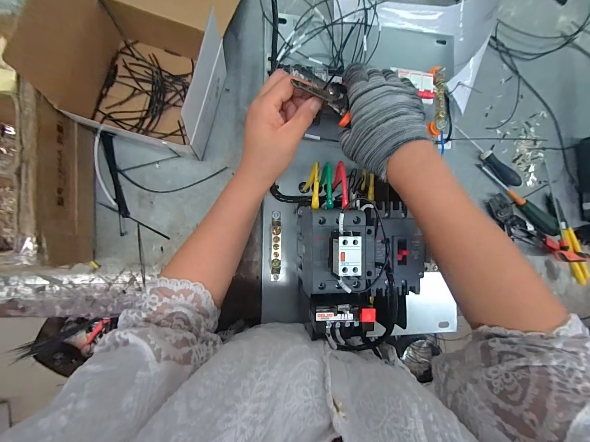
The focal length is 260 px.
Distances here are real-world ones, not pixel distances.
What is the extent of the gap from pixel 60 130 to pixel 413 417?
0.455 metres

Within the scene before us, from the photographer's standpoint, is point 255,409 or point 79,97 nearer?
point 255,409

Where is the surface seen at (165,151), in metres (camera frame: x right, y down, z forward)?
(-0.189, -0.101, 0.377)

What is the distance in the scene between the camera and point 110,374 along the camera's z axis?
211 mm

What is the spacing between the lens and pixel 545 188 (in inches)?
18.99

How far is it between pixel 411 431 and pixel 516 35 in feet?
2.249

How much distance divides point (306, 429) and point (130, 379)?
0.144 m

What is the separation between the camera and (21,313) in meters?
0.355

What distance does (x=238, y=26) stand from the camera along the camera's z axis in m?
0.407

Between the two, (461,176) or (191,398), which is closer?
(191,398)

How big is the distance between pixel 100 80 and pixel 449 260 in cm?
49.4

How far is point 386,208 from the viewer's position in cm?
36.2

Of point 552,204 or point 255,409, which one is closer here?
point 255,409

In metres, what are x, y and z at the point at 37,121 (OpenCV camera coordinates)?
(-0.276, -0.107, 0.278)

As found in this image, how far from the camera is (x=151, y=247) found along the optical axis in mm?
376

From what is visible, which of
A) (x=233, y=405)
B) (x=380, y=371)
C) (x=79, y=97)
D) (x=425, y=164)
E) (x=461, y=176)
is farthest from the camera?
(x=461, y=176)

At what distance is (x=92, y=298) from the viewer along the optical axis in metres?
0.364

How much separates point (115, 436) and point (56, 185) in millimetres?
277

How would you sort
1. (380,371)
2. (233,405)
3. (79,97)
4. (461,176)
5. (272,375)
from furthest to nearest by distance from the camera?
1. (461,176)
2. (79,97)
3. (380,371)
4. (272,375)
5. (233,405)

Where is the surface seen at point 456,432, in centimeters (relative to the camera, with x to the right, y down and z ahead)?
(11.2, 14.7, 18.0)

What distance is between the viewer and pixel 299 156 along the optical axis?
1.328ft

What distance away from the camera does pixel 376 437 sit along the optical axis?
6.78 inches

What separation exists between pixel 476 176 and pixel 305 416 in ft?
1.571
